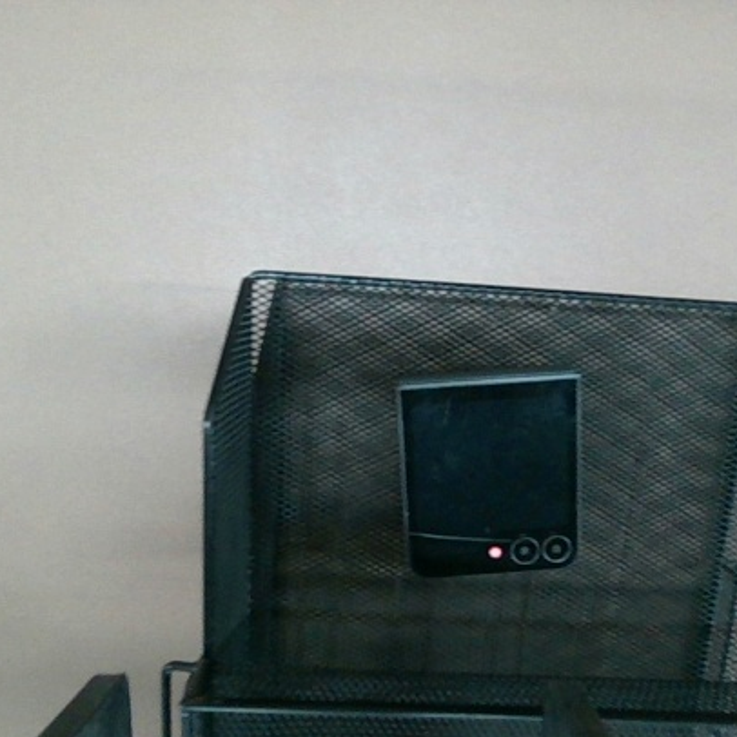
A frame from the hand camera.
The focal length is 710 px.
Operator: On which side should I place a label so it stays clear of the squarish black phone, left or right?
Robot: left
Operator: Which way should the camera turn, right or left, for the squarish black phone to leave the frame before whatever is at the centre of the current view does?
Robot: left
